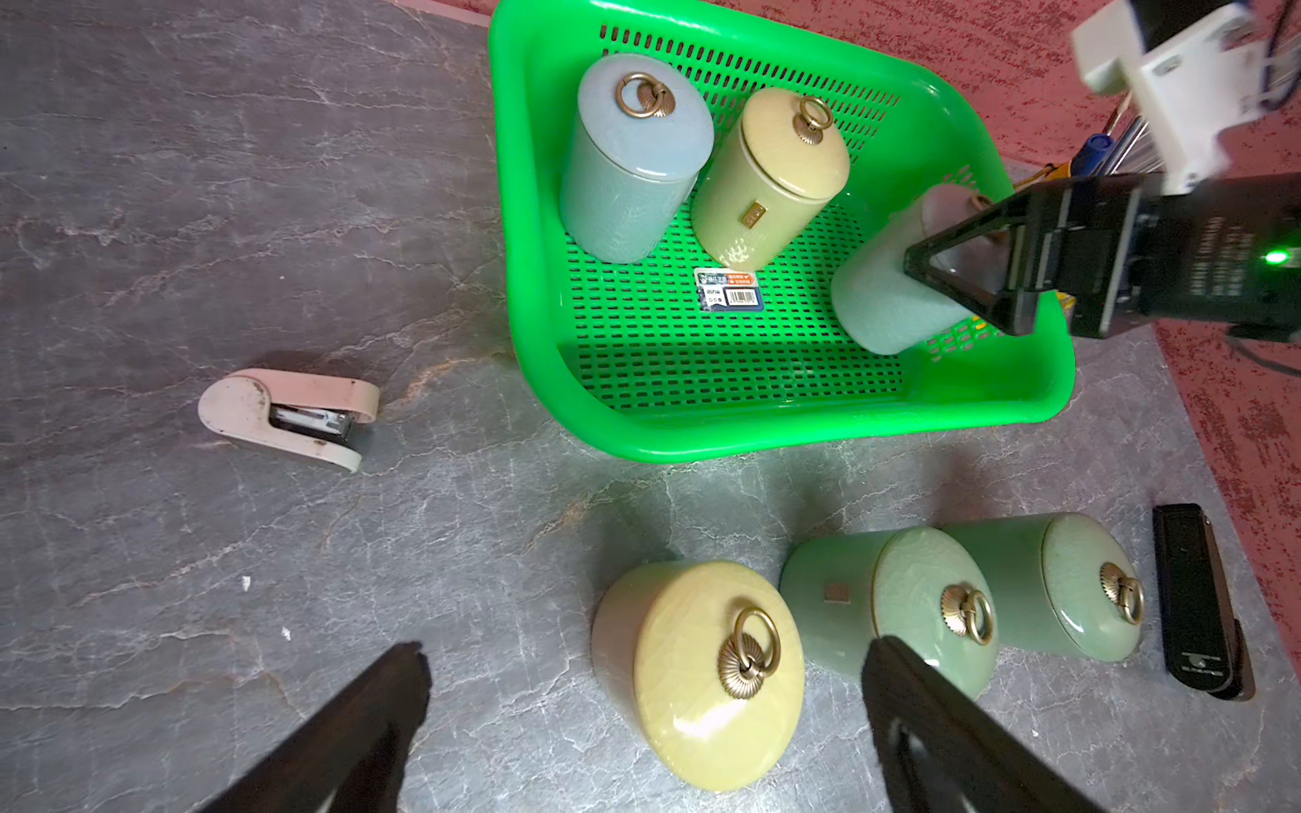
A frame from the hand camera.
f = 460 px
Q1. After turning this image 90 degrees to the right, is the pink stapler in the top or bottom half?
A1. Top.

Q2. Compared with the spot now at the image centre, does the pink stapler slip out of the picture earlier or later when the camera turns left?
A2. Later.

